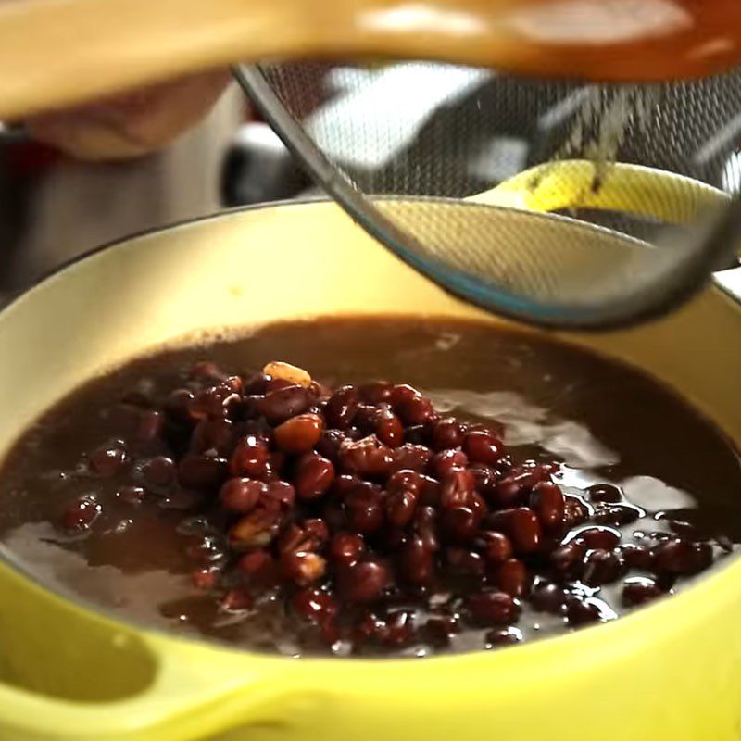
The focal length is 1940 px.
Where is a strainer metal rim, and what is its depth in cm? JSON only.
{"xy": [450, 275], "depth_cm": 46.2}
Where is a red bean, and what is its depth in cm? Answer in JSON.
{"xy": [682, 558], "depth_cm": 43.0}
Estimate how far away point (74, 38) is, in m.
0.328
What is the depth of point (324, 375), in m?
0.522
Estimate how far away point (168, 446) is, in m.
0.482
